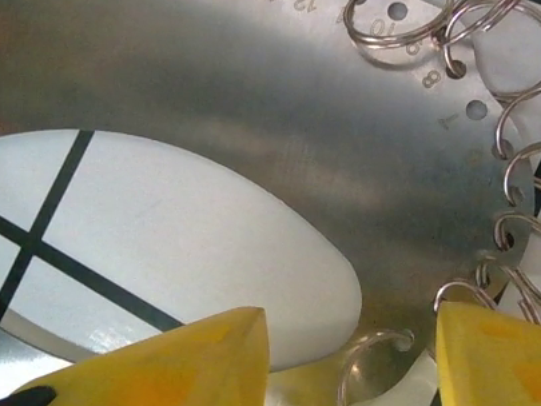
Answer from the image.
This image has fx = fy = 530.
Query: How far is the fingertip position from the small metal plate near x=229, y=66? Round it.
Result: Looks like 6 centimetres.
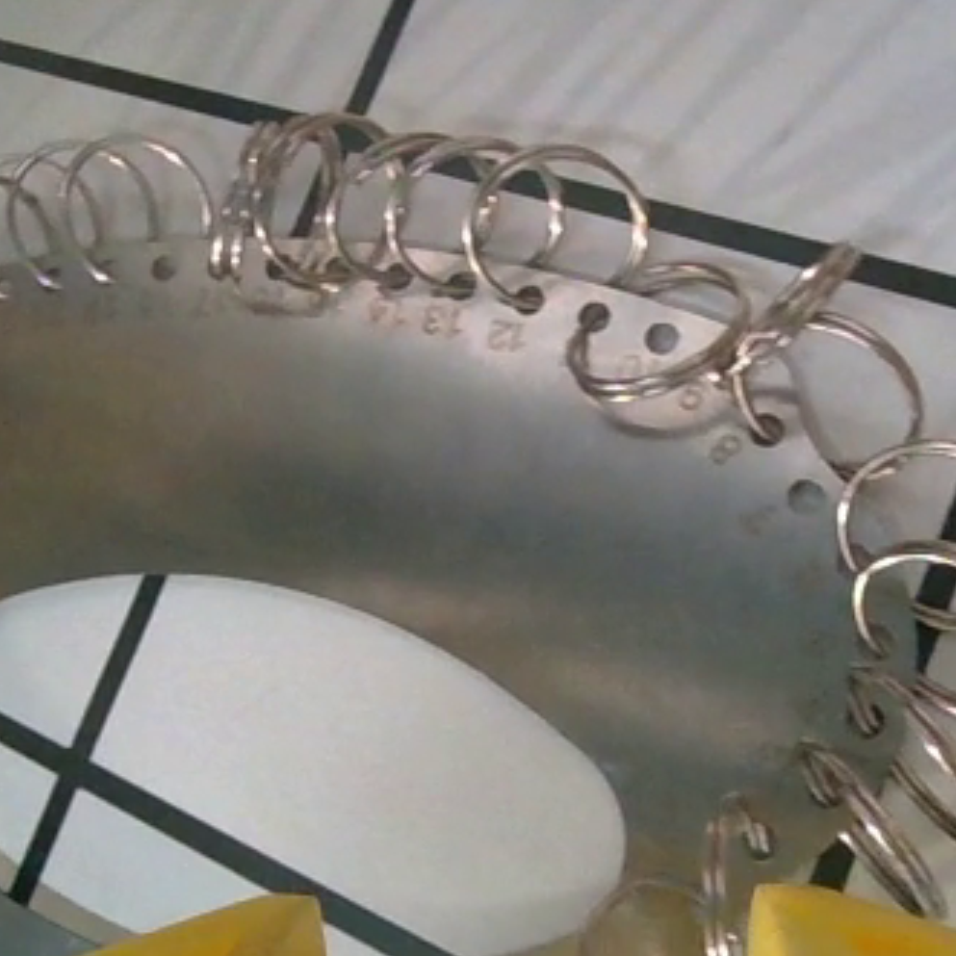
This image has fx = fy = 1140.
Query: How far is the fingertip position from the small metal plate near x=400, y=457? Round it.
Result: Looks like 8 centimetres.
